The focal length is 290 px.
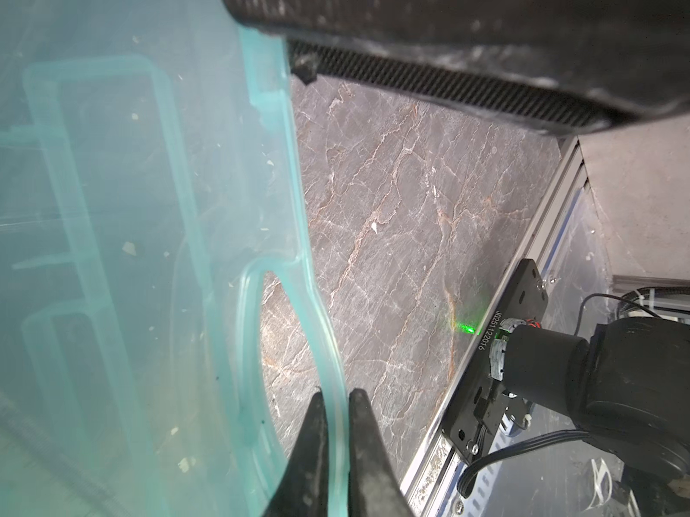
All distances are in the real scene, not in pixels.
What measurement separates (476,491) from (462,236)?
8.96 inches

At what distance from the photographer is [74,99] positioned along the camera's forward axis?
10.4cm

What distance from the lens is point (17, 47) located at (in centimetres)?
9.6

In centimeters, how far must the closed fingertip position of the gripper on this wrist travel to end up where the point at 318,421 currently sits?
1.8

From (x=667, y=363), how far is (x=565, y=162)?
0.279 meters

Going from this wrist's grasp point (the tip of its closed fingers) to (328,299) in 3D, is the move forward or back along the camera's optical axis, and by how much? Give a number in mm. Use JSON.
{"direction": "forward", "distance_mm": 83}

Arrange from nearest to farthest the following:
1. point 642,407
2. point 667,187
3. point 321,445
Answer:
point 321,445, point 642,407, point 667,187

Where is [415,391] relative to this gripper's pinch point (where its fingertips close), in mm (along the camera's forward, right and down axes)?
(134, 57, 50)

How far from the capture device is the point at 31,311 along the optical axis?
0.335 ft

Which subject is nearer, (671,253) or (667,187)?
(667,187)

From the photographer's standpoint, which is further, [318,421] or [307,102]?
[307,102]

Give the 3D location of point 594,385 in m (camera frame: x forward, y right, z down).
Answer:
(0.209, 0.173, 0.083)

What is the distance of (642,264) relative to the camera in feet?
1.506

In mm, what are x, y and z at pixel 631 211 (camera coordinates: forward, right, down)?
(427, 416, -64)

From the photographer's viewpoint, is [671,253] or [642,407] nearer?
[642,407]

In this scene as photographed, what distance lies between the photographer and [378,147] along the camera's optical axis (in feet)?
0.647

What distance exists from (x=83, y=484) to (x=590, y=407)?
0.947 feet

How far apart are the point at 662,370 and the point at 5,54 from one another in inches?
14.02

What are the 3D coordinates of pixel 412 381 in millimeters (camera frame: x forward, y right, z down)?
(228, 51, 89)

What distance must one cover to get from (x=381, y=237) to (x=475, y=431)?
0.629 feet

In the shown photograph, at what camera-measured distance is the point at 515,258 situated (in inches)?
12.41

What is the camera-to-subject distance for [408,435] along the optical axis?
0.750ft

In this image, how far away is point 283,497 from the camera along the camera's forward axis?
0.060 meters

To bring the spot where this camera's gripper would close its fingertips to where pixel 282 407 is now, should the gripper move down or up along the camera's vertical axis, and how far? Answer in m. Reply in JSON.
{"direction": "down", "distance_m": 0.031}

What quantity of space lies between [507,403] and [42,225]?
0.360 meters

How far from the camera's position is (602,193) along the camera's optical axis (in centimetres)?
43.3

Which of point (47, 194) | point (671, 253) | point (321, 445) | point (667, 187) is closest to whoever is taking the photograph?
point (321, 445)
